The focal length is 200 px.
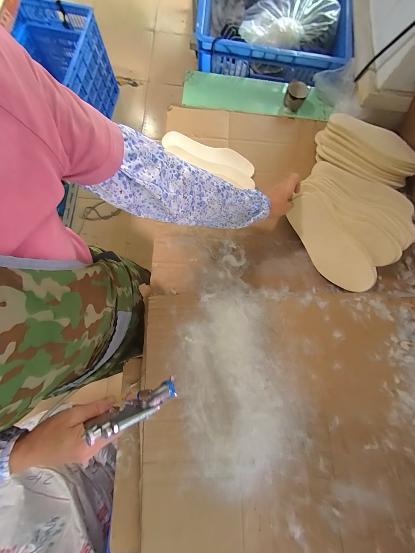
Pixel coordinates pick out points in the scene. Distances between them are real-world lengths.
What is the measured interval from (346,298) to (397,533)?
17.57 inches

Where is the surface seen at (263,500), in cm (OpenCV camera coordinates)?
(10.9, 43.9, 39.0)

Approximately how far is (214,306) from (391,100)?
0.75m

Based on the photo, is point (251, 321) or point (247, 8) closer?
point (251, 321)

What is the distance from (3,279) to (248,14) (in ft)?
3.62

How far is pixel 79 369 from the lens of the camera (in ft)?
0.98

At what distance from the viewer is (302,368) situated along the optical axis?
1.418 ft

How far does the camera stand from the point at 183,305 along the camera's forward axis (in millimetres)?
459

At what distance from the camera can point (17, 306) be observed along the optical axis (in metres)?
0.17

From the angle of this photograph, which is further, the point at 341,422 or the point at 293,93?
the point at 293,93

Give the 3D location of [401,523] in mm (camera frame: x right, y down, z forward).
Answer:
(373, 474, 383)

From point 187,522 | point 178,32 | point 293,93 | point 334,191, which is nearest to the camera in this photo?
point 187,522

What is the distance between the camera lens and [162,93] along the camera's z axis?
148.2 cm

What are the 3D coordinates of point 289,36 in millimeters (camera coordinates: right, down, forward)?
(248, -732, 607)

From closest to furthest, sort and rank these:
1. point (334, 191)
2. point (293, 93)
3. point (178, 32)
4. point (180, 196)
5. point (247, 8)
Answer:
point (180, 196)
point (334, 191)
point (293, 93)
point (247, 8)
point (178, 32)

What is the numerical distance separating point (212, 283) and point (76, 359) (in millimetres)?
315

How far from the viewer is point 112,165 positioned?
22.5 cm

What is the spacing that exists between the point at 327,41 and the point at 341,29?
0.05 meters

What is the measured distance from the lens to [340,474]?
392mm

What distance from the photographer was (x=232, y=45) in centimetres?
58.0

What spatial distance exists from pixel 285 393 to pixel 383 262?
38.7 cm

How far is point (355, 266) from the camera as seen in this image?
483mm
